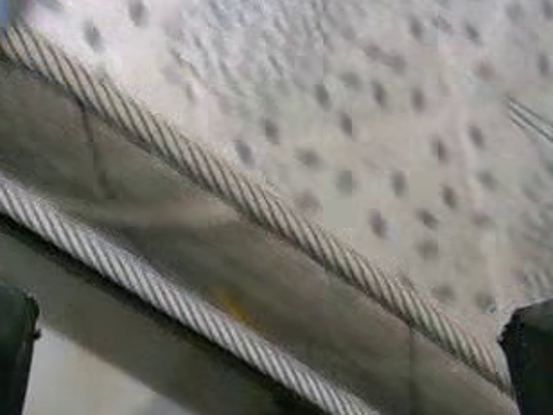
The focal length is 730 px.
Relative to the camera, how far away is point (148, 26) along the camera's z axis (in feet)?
0.75

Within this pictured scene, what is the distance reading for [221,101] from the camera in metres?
0.24

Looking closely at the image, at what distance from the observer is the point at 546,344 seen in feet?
0.31

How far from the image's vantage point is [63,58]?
0.721 ft

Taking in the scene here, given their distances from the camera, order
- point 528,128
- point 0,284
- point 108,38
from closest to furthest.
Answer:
point 0,284
point 108,38
point 528,128

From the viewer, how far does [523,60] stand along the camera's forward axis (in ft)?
0.91

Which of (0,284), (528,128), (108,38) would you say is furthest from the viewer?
(528,128)

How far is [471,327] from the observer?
26.4 centimetres

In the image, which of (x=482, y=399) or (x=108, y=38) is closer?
(x=108, y=38)

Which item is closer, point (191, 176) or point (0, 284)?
point (0, 284)

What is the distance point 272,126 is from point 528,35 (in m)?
0.11

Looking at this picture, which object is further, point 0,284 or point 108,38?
point 108,38

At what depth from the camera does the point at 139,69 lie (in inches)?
8.98

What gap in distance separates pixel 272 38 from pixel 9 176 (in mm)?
111

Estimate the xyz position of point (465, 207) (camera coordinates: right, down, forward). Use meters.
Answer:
(0.066, 0.001, 0.265)

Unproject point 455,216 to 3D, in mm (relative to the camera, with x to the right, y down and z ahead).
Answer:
(62, 4, 263)

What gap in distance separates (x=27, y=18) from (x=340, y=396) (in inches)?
7.72

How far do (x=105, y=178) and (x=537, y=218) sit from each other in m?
0.16

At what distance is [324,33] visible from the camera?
250 mm

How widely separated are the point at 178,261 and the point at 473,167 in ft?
0.37

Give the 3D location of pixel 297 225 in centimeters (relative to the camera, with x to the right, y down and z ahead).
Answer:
(0.6, 0.7, 24.5)

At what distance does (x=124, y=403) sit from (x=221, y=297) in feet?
1.24

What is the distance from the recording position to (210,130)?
23.4cm
